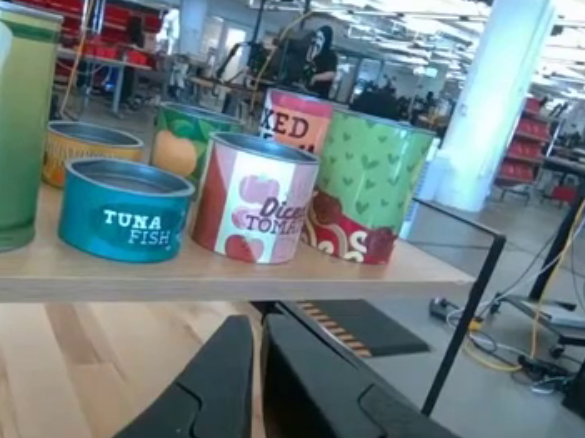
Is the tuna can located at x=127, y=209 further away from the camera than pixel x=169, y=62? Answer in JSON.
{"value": false}
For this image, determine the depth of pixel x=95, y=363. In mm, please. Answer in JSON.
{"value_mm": 425}
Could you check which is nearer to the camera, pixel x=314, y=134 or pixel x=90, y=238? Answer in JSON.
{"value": "pixel x=90, y=238"}
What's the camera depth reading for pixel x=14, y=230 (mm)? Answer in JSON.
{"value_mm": 233}
